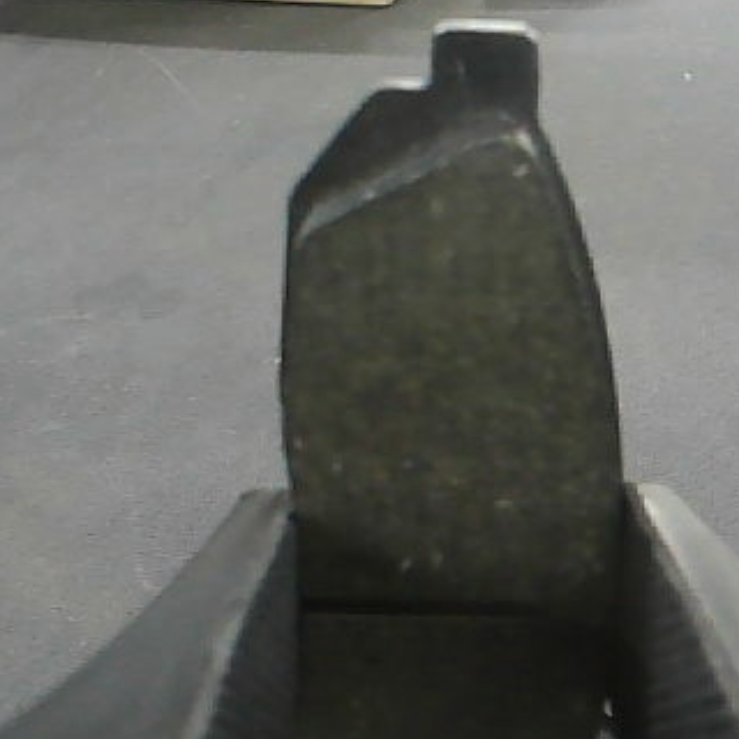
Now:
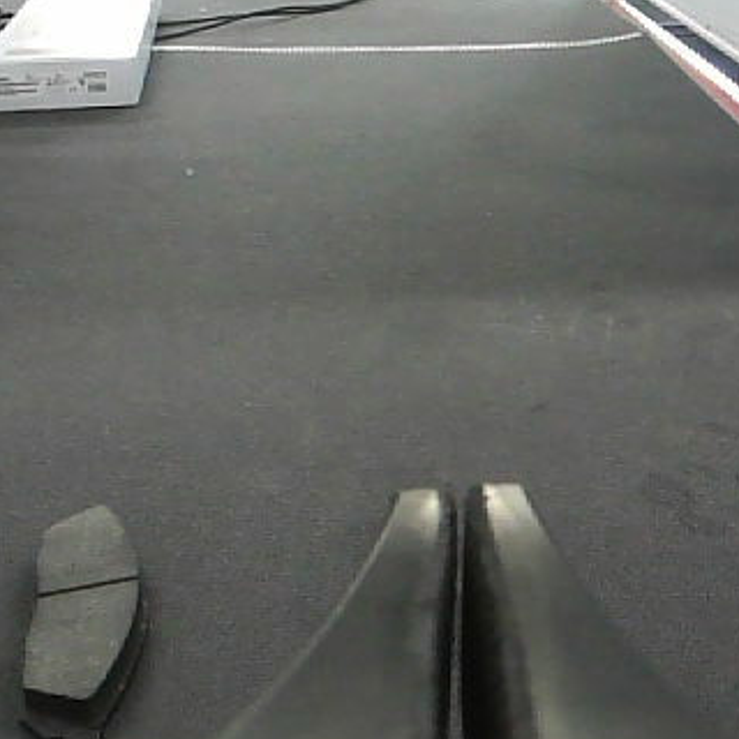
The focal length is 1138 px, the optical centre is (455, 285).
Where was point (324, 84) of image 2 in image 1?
out of view
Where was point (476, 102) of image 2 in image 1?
out of view
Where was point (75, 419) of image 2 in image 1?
hidden
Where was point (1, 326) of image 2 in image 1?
hidden
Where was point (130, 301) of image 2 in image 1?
[635, 245]
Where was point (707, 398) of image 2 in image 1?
out of view
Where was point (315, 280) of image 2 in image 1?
out of view
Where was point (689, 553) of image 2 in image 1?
out of view
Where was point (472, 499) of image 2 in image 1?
on the gripper
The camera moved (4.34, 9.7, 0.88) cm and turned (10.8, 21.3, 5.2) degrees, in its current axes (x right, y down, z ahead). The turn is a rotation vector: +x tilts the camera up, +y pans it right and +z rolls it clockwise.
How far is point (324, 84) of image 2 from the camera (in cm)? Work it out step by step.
Same point in image 1: out of view, so can't triangulate
Depth by eye ≈ 117.8 cm
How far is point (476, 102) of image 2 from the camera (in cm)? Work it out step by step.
Same point in image 1: out of view, so can't triangulate
Depth by eye ≈ 109.9 cm
